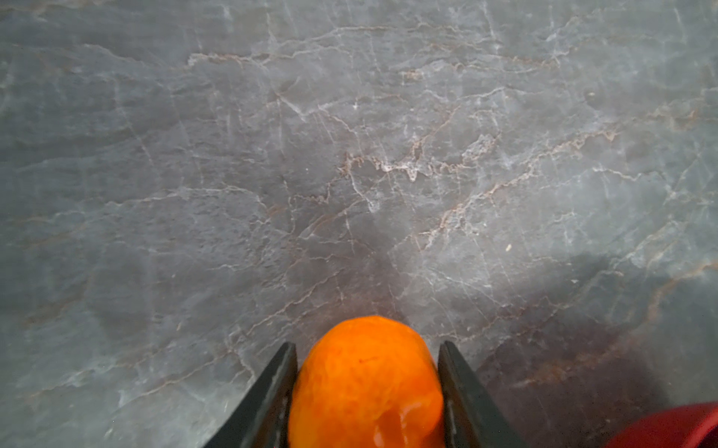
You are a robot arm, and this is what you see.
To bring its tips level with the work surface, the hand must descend 2.4 centimeters.
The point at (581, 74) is 0.0 centimeters above the work surface.
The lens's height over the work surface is 12.0 centimeters.
